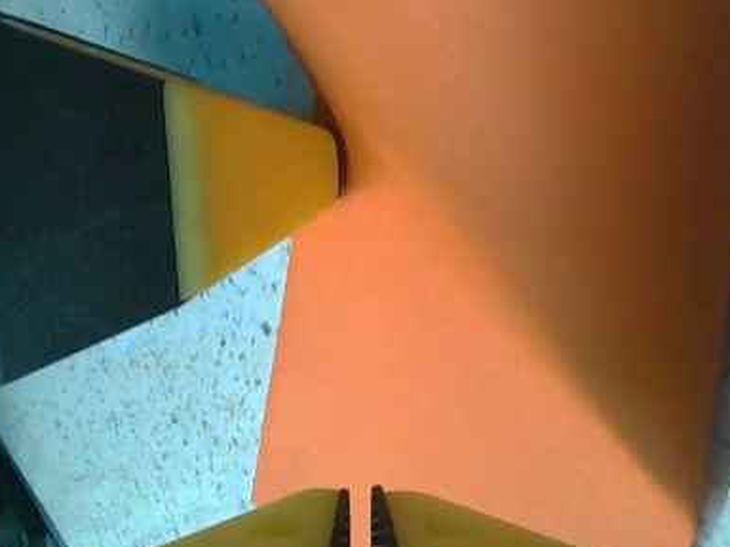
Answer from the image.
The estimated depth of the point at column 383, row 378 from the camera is 15 cm.
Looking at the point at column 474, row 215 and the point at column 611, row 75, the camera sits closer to the point at column 611, row 75.
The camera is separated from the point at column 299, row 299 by 17 cm.
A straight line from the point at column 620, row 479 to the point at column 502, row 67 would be 6 cm long.
